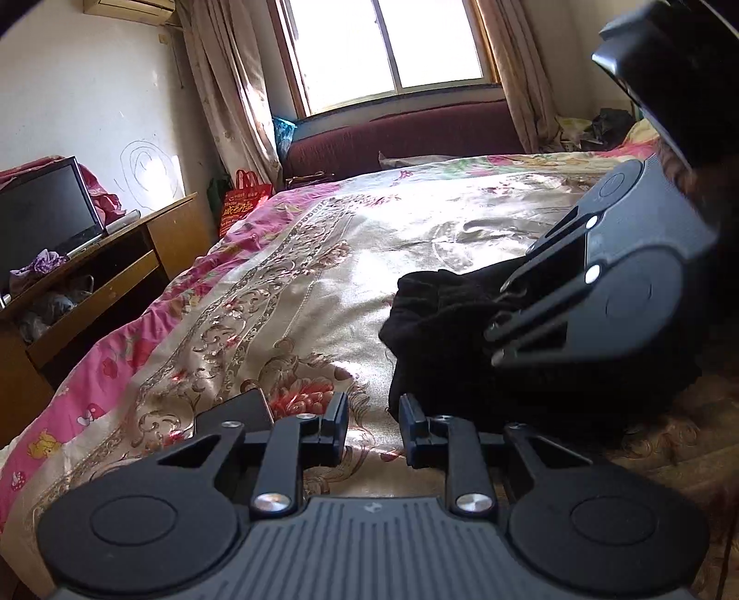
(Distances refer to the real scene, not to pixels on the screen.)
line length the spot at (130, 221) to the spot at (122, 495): 159.6 cm
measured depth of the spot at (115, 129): 128.8 cm
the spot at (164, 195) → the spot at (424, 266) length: 203.5 cm
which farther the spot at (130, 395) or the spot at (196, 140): the spot at (196, 140)
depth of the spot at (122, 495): 5.1 cm
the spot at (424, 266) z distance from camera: 41.8 cm
